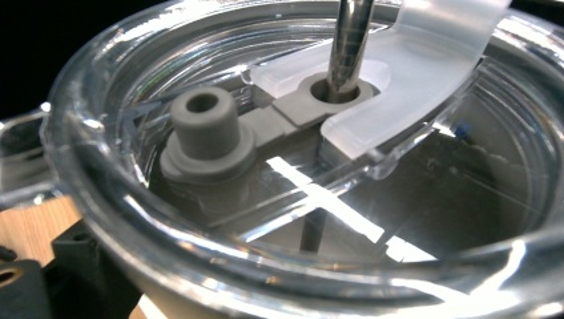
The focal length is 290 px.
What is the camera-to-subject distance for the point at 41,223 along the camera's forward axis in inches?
18.41

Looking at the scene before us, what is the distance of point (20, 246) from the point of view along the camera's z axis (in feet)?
1.43

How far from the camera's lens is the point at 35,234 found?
45.3cm

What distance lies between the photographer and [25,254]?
428 millimetres

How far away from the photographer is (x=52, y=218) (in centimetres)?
47.6

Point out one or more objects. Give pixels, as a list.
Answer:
- metal straw (349, 47)
- grey plug (206, 129)
- grey seal (319, 100)
